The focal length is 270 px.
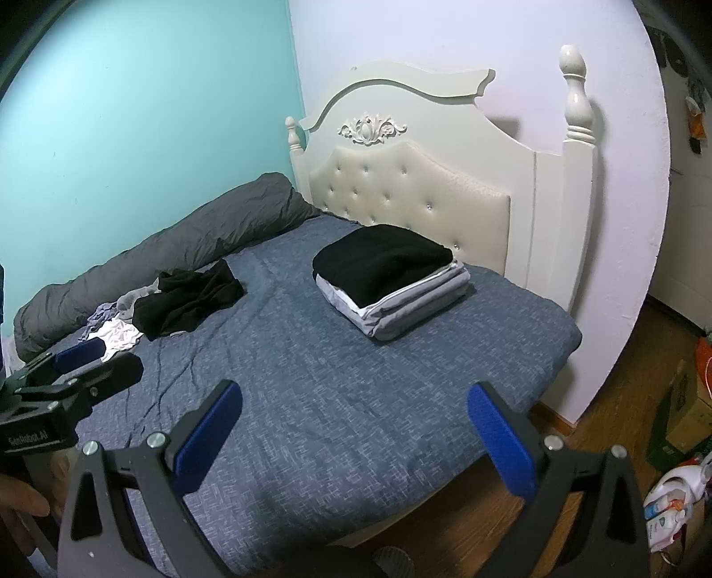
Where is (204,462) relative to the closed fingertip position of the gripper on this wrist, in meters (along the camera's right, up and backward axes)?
(-0.051, -0.017, 0.061)

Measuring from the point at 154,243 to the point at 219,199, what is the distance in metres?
0.386

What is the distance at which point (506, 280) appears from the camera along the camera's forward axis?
58.0 cm

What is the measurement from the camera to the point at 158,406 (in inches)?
18.14

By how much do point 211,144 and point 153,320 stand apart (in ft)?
3.395

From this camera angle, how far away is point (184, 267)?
3.339 ft

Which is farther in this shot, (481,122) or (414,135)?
(414,135)

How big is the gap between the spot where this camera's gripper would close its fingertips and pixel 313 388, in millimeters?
371

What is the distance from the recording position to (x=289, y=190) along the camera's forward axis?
117.0 cm

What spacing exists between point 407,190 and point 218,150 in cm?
108.2

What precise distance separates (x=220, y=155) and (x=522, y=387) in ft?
5.217

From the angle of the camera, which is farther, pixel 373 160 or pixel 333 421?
pixel 373 160

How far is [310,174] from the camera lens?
1293 millimetres

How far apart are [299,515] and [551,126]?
864 millimetres

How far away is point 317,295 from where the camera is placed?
74.9 centimetres

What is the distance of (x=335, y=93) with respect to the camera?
2.656ft

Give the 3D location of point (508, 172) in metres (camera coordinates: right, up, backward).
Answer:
(0.345, 0.292, -0.484)

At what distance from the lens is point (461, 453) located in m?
0.320

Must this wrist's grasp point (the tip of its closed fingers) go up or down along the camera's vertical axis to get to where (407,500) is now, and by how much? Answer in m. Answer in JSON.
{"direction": "down", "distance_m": 0.236}

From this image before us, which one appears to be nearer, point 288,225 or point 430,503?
point 430,503

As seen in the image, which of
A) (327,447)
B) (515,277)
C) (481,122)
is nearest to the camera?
(327,447)

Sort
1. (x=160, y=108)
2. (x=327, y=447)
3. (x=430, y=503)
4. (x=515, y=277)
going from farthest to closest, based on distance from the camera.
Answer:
(x=160, y=108)
(x=430, y=503)
(x=515, y=277)
(x=327, y=447)

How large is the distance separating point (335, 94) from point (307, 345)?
92.2 cm

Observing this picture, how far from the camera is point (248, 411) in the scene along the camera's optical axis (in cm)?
44.5

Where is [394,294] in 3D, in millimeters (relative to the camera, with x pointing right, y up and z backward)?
(74, 15, -495)

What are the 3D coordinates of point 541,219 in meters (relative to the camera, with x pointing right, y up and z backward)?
(0.407, 0.182, -0.467)

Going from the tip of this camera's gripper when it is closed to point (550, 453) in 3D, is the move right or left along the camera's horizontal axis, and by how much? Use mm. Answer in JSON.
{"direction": "right", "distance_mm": 61}
